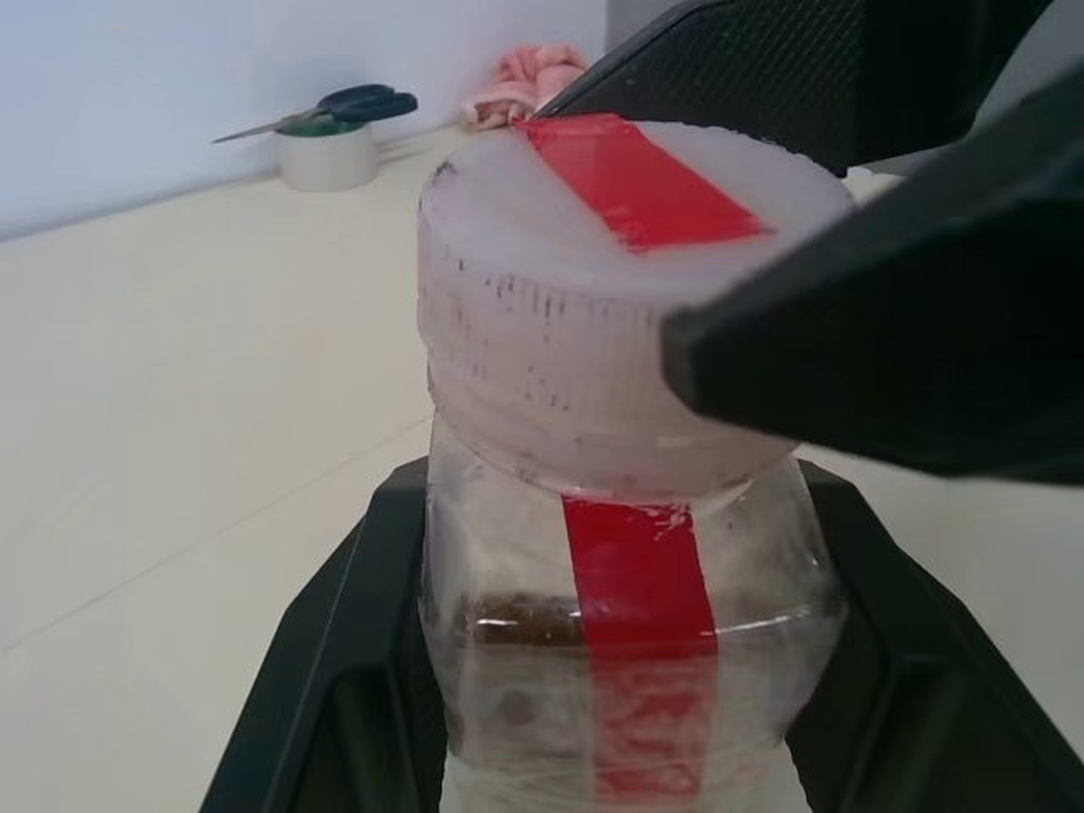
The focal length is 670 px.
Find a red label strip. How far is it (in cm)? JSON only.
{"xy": [649, 622], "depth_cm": 5.8}
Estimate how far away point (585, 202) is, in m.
0.060
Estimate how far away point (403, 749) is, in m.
0.061
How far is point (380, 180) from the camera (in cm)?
57.9
